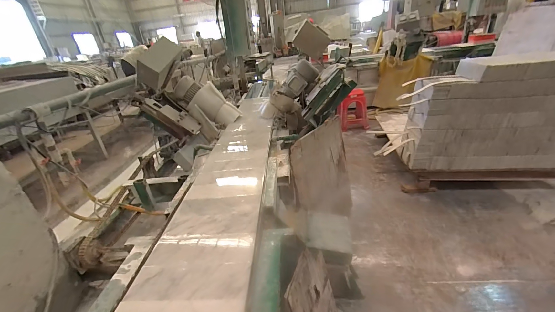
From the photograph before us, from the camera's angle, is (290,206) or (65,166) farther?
(65,166)

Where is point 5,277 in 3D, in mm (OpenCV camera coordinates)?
(-1186, 531, 1076)

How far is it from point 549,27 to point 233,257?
2.49m

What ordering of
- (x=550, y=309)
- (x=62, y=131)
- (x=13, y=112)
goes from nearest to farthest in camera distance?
(x=550, y=309) → (x=13, y=112) → (x=62, y=131)

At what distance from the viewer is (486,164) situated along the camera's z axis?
1.69m

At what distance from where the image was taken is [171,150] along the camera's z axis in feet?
7.95

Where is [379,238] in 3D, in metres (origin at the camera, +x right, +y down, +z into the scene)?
(0.644, 0.520, 1.553)

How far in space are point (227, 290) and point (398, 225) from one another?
1398mm

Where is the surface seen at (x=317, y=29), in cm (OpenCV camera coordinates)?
(20.0, -63.2, 122.8)

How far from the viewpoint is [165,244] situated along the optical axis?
72.2cm

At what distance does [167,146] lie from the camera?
238.9 cm

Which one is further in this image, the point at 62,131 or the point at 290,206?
the point at 62,131

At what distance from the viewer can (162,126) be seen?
5.020ft

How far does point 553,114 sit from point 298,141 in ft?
4.97

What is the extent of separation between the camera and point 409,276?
134.2cm

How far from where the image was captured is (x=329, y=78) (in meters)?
1.32

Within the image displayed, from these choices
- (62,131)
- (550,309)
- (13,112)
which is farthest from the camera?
(62,131)

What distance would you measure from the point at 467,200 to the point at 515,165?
1.191ft

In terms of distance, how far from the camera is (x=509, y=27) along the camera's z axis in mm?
2024

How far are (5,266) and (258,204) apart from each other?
3.892 feet

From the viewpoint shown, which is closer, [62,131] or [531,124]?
[531,124]

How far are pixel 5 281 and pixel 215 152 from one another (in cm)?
104.2

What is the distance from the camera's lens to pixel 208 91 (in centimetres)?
155.4
